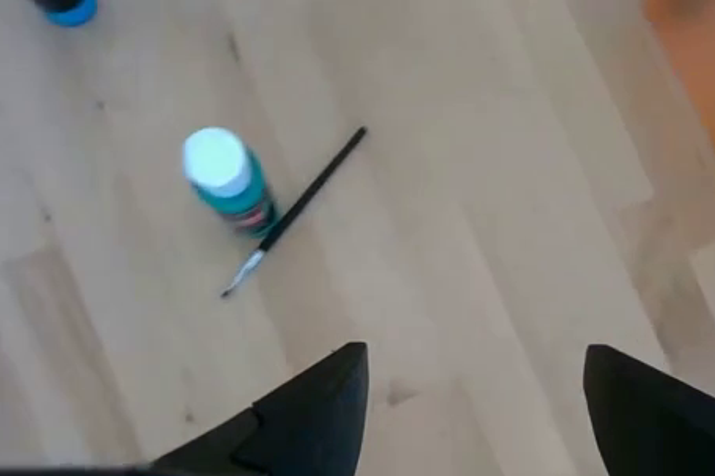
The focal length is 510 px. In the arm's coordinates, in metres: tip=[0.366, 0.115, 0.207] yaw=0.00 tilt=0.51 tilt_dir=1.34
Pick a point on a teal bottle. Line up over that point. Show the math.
Teal bottle: at (225, 181)
Spot straight below the gripper: (405, 355)
Error right in the image ≈ -0.088 m
Error up in the image ≈ 0.076 m
Image right, in the arm's axes = (cos(yaw), sin(yaw)) = (cos(0.00), sin(0.00)) = (1.000, 0.000)
Image up, in the arm's axes = (-sin(yaw), cos(yaw)) = (0.000, 1.000)
Move = error right * image right + error up * image up = -0.088 * (1.000, 0.000) + 0.076 * (0.000, 1.000) = (-0.088, 0.076) m
Target = tip + move = (0.366, 0.115) + (-0.088, 0.076) = (0.278, 0.191) m
Distance to move = sqrt((-0.088)^2 + 0.076^2) = 0.116 m
Lined up before moving (within 0.02 m)? 0.116 >= 0.02, so no
